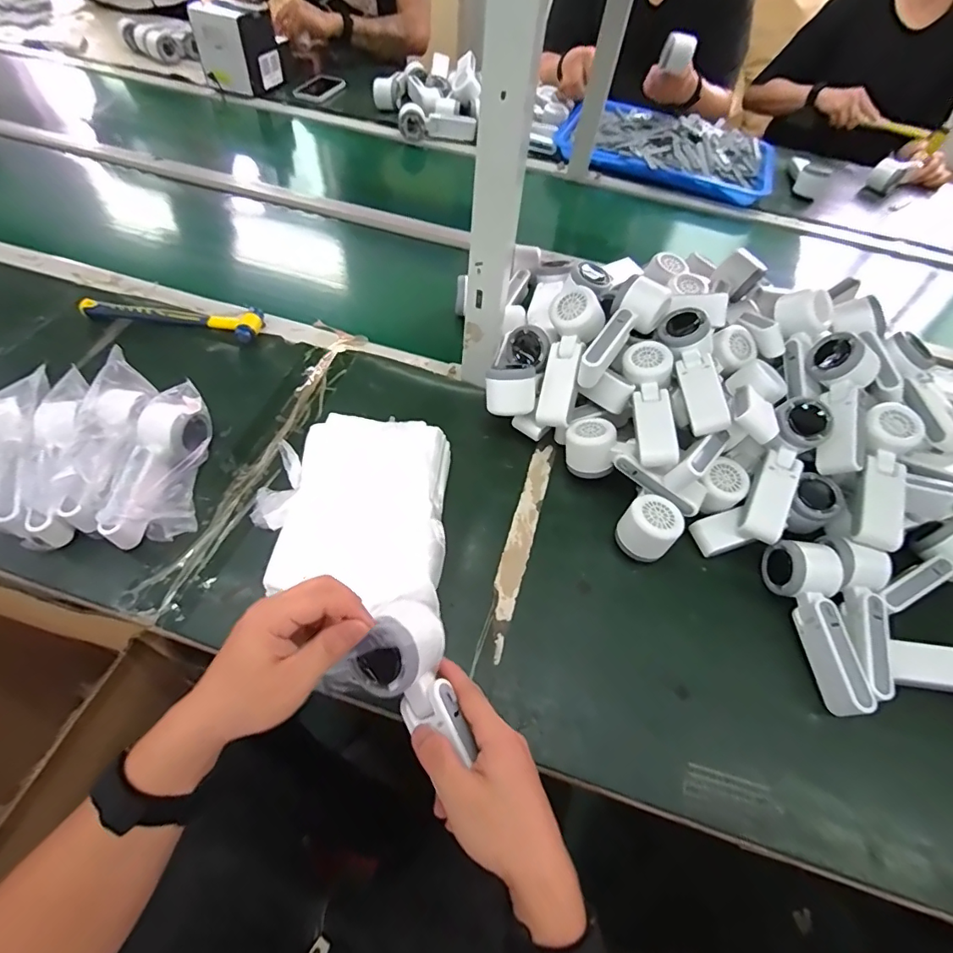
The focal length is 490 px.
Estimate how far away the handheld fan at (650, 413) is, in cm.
57.1
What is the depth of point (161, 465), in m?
0.509
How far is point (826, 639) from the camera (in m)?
0.474
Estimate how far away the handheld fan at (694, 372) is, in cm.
56.7
